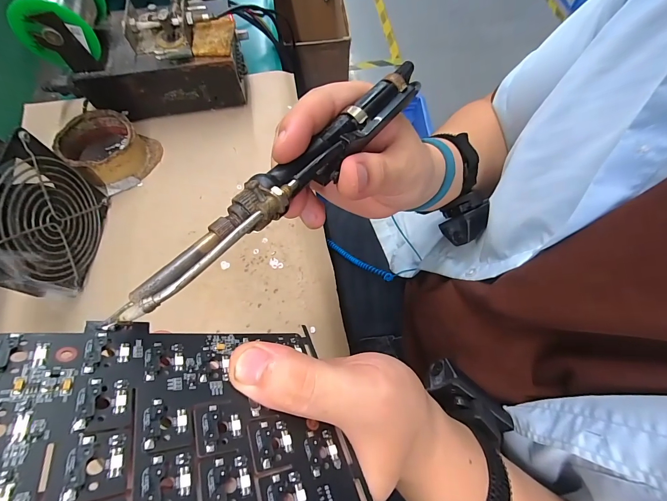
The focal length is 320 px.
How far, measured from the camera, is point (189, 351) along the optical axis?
0.137m

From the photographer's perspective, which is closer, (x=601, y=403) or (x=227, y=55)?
(x=601, y=403)

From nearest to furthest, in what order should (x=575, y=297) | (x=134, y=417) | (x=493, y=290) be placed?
1. (x=134, y=417)
2. (x=575, y=297)
3. (x=493, y=290)

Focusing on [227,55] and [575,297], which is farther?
[227,55]

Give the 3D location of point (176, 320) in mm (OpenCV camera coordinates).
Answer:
(-156, 70, 323)

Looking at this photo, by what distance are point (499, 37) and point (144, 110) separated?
5.850 feet

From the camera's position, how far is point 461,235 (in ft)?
1.039

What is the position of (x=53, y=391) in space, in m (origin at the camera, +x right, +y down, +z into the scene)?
(-0.090, 0.045, 0.104)

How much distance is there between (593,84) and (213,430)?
0.997ft

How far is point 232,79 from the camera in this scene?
0.388m

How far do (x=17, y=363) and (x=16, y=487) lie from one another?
3.7cm

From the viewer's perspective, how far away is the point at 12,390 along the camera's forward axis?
9.9 centimetres

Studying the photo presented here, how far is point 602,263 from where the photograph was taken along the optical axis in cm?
20.0

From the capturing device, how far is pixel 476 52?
1588mm

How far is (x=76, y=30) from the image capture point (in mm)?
324

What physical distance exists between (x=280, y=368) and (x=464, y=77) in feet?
6.234

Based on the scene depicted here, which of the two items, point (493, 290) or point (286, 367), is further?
point (493, 290)

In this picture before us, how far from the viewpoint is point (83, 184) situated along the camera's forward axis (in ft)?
1.105

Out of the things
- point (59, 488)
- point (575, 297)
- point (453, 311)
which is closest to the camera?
point (59, 488)

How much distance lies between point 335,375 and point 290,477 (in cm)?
3.9

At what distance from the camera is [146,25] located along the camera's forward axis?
374mm

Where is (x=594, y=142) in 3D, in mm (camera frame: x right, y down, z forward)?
(176, -73, 219)

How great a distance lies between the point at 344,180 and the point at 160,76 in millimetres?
334
